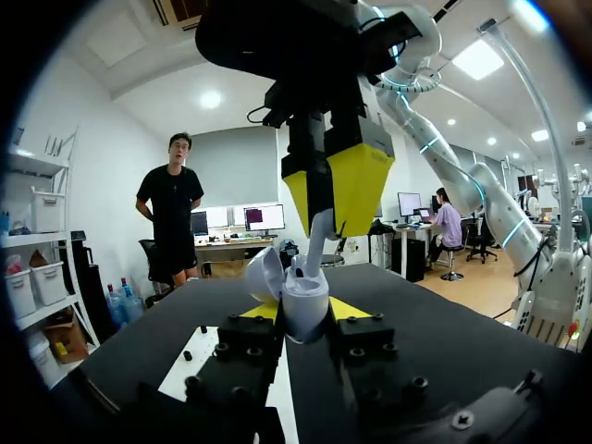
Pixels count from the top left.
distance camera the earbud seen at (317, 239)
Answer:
I'd estimate 8.9 cm.
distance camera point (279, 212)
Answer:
I'd estimate 267.6 cm.
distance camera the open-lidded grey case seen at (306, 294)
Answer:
I'd estimate 8.4 cm.
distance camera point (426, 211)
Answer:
I'd estimate 252.3 cm.
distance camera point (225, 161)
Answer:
I'd estimate 279.3 cm.
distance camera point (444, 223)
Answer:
I'd estimate 201.8 cm.
